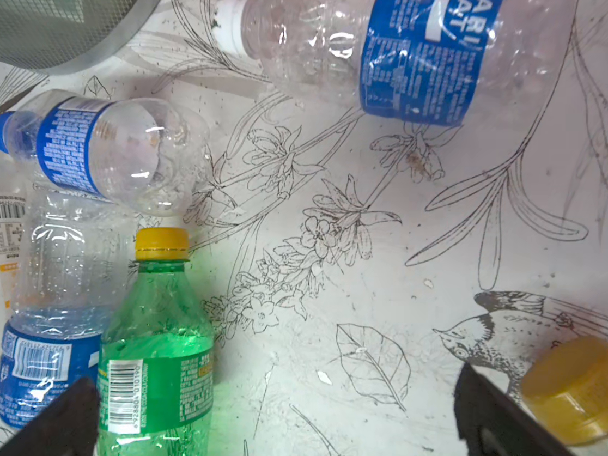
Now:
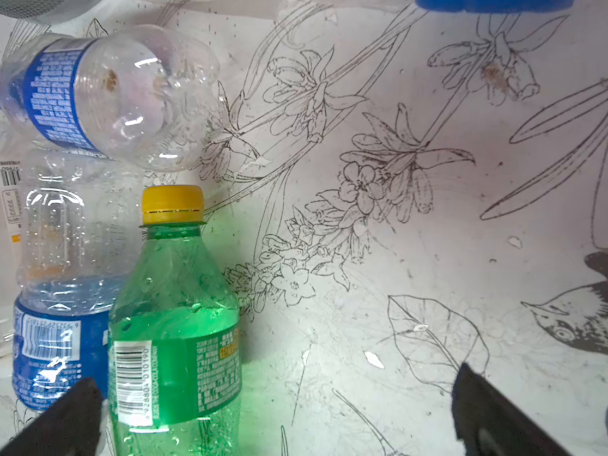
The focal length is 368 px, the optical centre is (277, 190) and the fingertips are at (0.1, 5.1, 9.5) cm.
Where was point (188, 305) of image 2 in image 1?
[175, 330]
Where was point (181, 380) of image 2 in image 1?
[166, 393]
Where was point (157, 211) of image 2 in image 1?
[150, 249]
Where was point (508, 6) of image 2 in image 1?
[421, 120]
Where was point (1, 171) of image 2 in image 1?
out of view
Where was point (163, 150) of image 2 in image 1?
[159, 198]
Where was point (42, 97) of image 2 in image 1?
[55, 147]
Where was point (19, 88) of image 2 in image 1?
[33, 137]
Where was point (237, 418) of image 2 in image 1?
[207, 434]
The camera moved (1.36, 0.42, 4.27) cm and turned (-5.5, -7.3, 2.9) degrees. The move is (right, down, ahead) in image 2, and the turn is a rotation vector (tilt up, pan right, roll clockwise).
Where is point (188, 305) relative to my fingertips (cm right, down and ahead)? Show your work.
Same point in image 1: (175, 330)
Lens distortion: small
With the camera's turn undone = (175, 330) rotated by (5.5, 7.3, -2.9) degrees = (232, 291)
Parallax in x = 232 − 188 = 44 px
Pixels from centre = 232 − 277 = -45 px
Depth = (focal length × move right − pixels from centre × move ahead) ÷ parallax = (368 × 1.36 − (-45) × 4.27) ÷ 44 = (500.48 − (-192.15)) ÷ 44 = 692.63 ÷ 44 = 15.7 cm
Right of the camera ≈ -3.8 cm
Down from the camera ≈ 4.6 cm
From the fingertips = (right, down, depth) − fingertips = (-3.8, 4.6, 15.7) − (0.1, 5.1, 9.5) = (-3.9, -0.5, 6.2) cm
If I closed now, would that point be between the fingertips? no
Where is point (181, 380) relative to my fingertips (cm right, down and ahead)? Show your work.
Same point in image 1: (166, 393)
Lens distortion: small
With the camera's turn undone = (166, 393) rotated by (5.5, 7.3, -2.9) degrees = (228, 348)
Parallax in x = 228 − 181 = 47 px
Pixels from centre = 228 − 277 = -49 px
Depth = (focal length × move right − pixels from centre × move ahead) ÷ parallax = (368 × 1.36 − (-49) × 4.27) ÷ 47 = (500.48 − (-209.23)) ÷ 47 = 709.71 ÷ 47 = 15.1 cm
Right of the camera ≈ -3.9 cm
Down from the camera ≈ 7.3 cm
From the fingertips = (right, down, depth) − fingertips = (-3.9, 7.3, 15.1) − (0.1, 5.1, 9.5) = (-4.0, 2.2, 5.6) cm
If I closed now, would that point be between the fingertips? no
